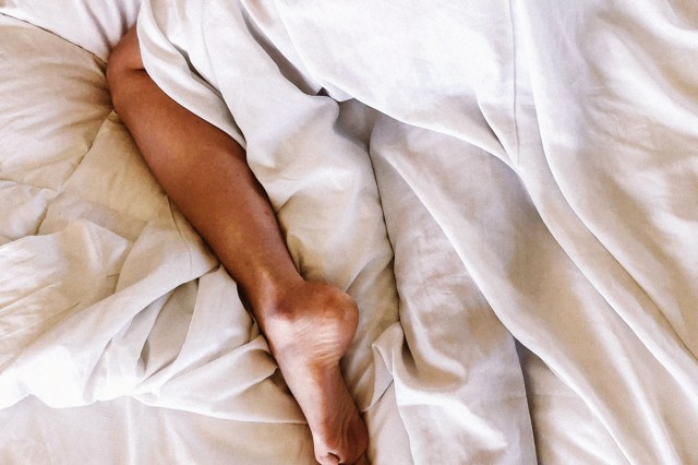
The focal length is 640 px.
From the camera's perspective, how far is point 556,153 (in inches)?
24.5

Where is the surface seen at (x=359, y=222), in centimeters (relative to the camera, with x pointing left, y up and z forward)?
(-1, 1, 73)

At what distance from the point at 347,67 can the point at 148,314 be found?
0.34 meters

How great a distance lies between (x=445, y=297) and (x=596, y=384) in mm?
167

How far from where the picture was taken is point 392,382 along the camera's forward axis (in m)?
0.69

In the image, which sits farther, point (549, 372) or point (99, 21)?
point (99, 21)

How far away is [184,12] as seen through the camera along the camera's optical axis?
2.43 ft

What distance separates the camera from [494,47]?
0.63 metres

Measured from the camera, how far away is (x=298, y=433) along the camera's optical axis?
27.6 inches

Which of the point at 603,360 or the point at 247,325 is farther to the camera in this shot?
the point at 247,325

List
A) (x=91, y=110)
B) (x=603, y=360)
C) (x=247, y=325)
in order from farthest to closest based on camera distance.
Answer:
(x=91, y=110) > (x=247, y=325) > (x=603, y=360)

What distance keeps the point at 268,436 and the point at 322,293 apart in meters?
0.16

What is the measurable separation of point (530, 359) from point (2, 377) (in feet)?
1.73

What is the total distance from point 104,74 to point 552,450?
2.45 feet

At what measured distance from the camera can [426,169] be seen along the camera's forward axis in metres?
0.71

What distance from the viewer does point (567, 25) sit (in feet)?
2.03

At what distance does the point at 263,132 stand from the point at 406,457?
1.25 ft

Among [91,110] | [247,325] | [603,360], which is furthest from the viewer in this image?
[91,110]

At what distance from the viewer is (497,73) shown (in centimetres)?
64

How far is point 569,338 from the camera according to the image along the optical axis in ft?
1.99

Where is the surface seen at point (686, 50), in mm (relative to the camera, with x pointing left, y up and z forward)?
(-313, 168, 592)

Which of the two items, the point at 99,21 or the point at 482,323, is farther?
the point at 99,21

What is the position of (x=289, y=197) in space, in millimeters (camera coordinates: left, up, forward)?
(69, 41, 745)
